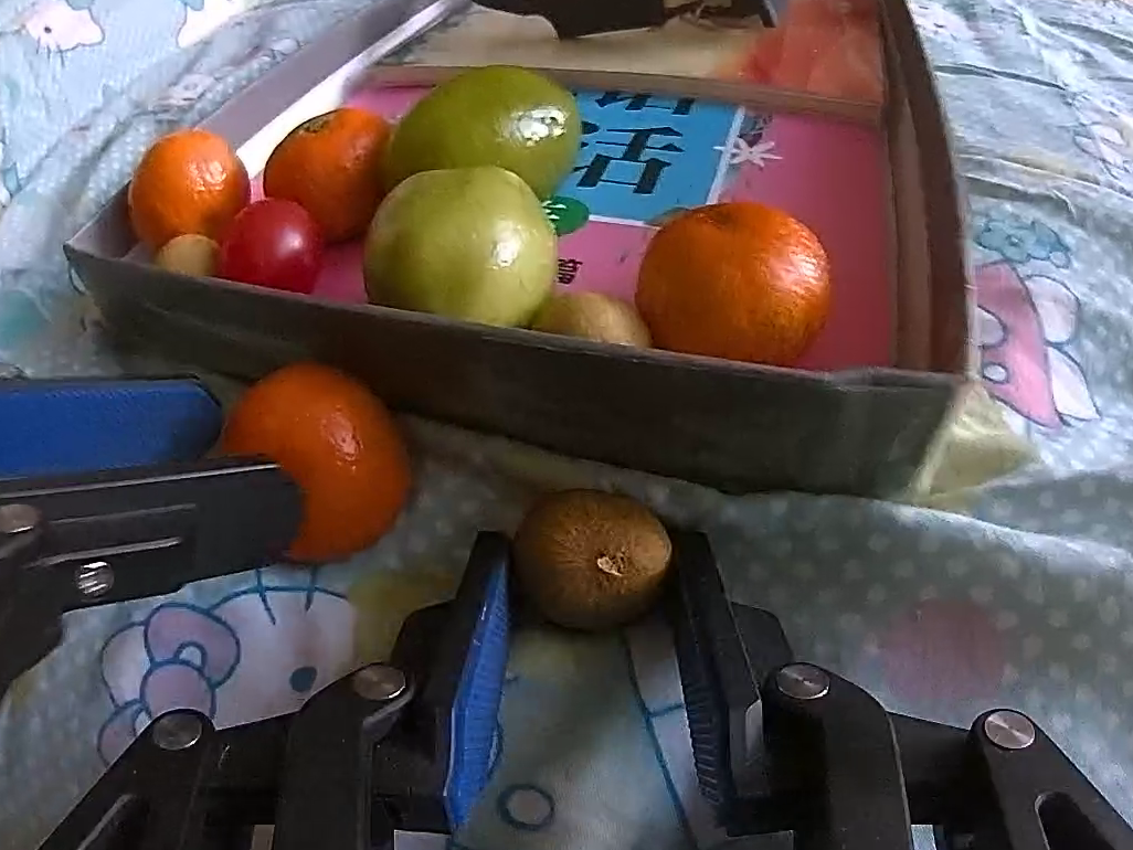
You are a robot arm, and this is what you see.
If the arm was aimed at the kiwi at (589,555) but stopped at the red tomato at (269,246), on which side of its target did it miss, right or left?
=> left
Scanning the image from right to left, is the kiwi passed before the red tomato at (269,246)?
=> yes
